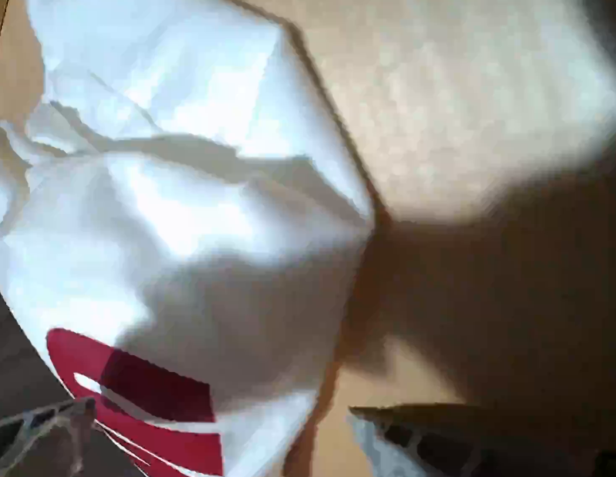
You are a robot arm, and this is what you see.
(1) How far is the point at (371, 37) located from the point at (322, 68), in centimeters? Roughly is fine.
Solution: approximately 1 centimeter
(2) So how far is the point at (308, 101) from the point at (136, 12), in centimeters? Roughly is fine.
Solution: approximately 5 centimeters
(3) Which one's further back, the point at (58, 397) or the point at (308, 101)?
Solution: the point at (58, 397)
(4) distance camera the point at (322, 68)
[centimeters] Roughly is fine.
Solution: approximately 8 centimeters
